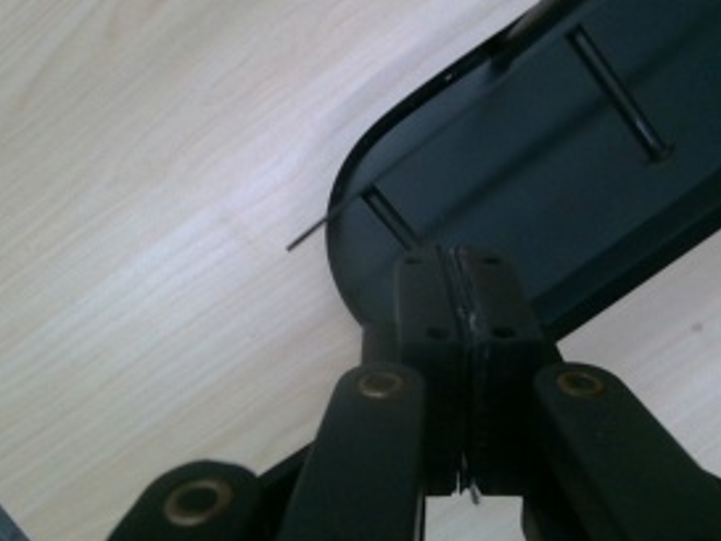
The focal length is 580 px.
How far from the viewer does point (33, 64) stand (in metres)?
0.33

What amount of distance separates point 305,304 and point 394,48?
0.504ft

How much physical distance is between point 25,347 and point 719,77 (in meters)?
0.43

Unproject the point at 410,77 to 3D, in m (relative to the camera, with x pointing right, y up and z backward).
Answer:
(0.028, 0.108, -0.318)

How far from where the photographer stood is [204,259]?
33.7 cm

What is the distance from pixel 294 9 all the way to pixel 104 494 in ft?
1.01

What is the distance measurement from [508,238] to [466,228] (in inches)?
0.99

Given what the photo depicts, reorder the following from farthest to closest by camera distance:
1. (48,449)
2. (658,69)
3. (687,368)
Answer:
(48,449) > (687,368) > (658,69)

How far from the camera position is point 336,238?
0.33m

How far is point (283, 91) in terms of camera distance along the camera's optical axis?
322 mm

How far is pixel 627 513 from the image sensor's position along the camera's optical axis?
5.0 centimetres

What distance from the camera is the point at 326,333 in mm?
338

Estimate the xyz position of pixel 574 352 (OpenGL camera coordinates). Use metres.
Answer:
(0.126, -0.048, -0.330)

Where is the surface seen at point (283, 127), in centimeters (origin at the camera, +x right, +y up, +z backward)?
(-4.3, 8.1, -32.5)

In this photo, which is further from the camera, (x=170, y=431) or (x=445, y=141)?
(x=170, y=431)

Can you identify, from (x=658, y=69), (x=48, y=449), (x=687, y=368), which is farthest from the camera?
(x=48, y=449)

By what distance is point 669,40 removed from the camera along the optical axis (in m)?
0.30

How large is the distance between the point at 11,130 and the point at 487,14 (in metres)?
0.28

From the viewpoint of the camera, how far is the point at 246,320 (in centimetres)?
34.0

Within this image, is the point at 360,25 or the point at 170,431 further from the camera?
the point at 170,431

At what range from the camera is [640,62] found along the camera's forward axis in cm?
30.5

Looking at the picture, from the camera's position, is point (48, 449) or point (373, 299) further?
point (48, 449)

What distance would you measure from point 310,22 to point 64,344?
0.23 metres
